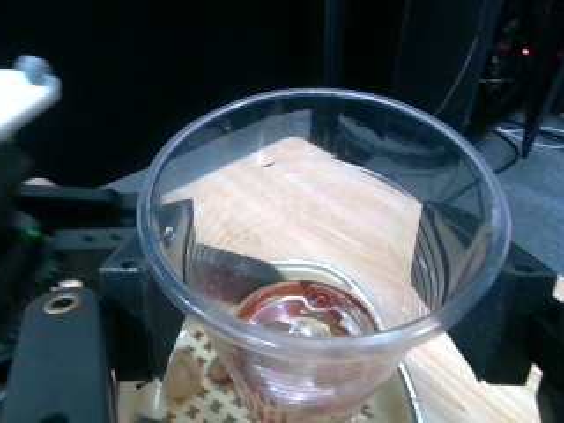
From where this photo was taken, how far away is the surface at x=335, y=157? 0.151 metres
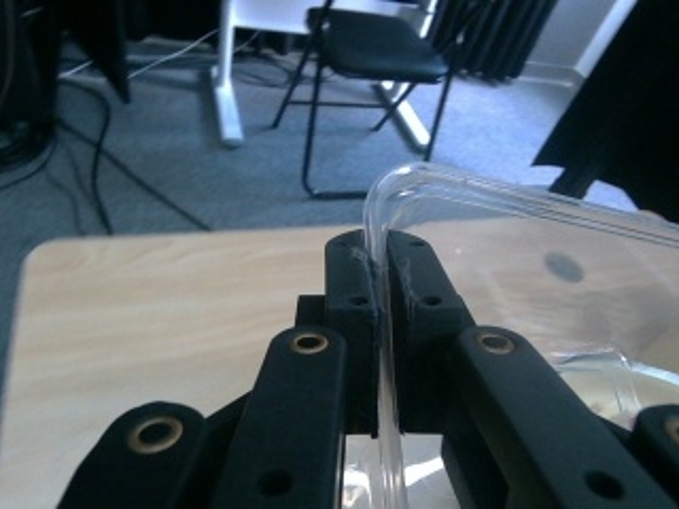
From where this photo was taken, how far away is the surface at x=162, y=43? 1.823 metres
